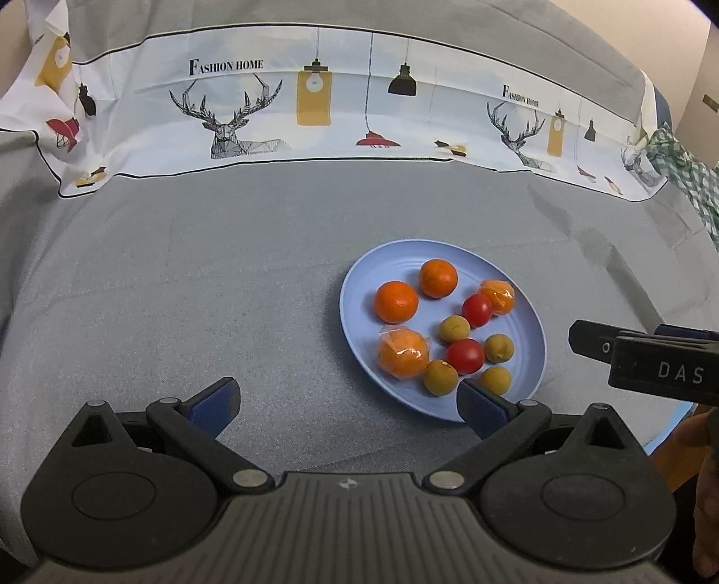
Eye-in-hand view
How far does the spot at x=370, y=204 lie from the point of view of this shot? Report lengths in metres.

0.423 metres or so.

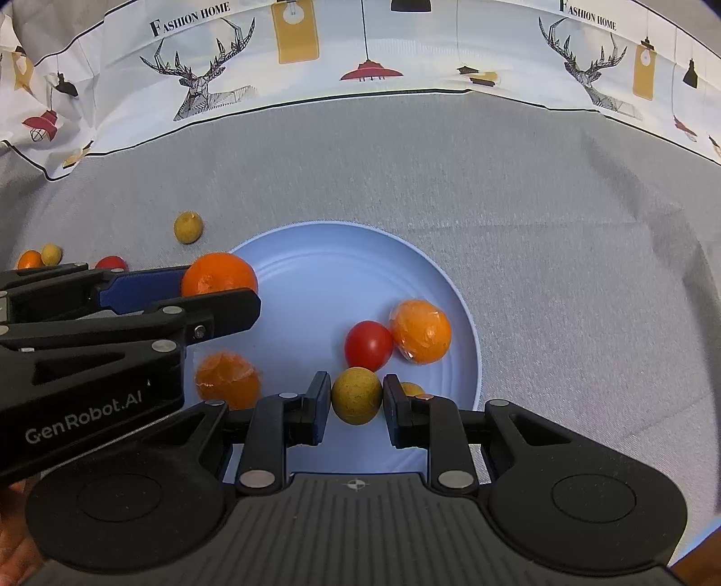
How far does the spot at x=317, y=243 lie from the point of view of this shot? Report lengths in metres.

0.245 metres or so.

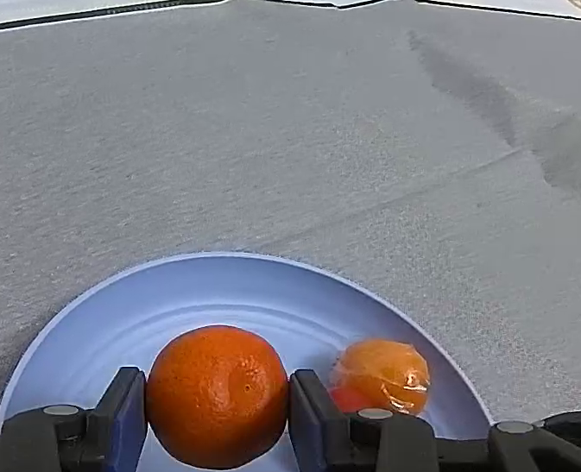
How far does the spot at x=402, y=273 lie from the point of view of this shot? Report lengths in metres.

0.349 metres or so.

